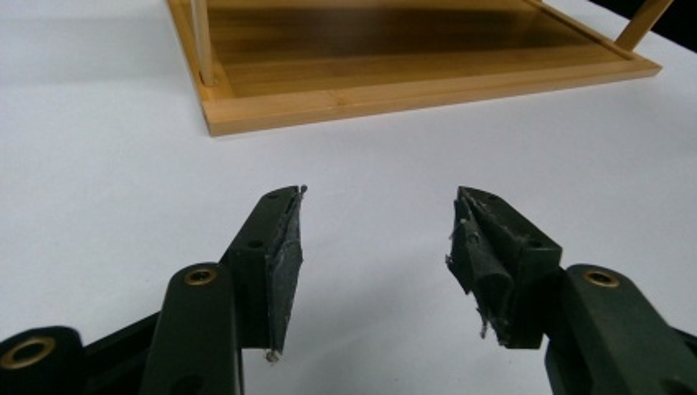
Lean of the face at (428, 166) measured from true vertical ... 90°
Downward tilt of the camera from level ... 46°
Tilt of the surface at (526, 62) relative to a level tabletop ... 4°
